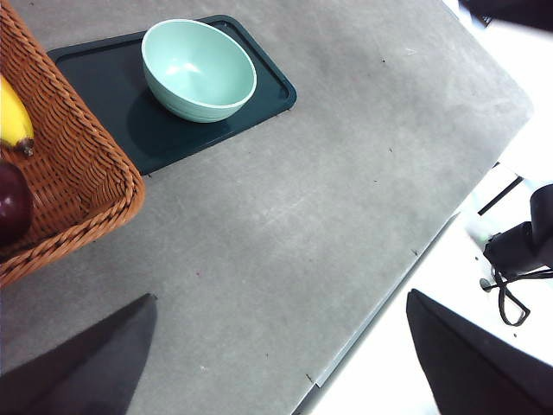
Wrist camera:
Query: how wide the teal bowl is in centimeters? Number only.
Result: 12
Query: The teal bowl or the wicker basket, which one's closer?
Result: wicker basket
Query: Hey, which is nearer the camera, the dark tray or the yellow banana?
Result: yellow banana
